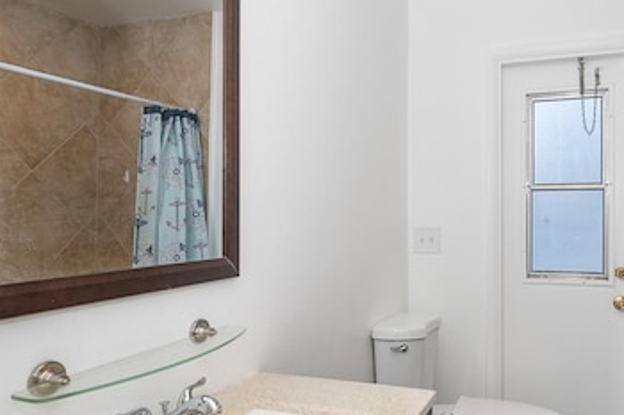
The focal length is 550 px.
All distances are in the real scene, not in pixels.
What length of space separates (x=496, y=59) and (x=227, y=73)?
1687 millimetres

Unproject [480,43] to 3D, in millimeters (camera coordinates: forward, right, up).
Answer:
(2689, 846, 816)

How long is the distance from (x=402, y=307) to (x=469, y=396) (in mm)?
553

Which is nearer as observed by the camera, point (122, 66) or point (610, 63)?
point (122, 66)

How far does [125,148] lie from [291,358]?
0.85 m

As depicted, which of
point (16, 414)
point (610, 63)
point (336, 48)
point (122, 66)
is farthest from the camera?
point (610, 63)

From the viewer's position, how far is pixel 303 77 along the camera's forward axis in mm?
1843

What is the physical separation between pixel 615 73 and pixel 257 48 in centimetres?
180

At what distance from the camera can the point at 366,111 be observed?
7.68 ft

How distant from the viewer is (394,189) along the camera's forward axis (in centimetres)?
265

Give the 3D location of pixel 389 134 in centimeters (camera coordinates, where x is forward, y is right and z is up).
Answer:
(259, 38, 34)

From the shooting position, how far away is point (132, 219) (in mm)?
1181

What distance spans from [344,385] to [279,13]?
111 cm

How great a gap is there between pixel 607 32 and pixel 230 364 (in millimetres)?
2217

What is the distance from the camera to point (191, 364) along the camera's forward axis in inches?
52.7

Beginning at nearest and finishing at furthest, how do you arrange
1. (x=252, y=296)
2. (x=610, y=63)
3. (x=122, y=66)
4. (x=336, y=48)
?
(x=122, y=66)
(x=252, y=296)
(x=336, y=48)
(x=610, y=63)

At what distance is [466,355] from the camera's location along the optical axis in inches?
104

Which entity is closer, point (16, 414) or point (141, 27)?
point (16, 414)

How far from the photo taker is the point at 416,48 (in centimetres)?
285

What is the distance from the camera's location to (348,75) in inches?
85.7

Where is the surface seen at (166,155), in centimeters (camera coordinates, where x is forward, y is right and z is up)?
(130, -32, 11)

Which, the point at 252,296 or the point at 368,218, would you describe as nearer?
the point at 252,296

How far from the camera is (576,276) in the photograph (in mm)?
2481
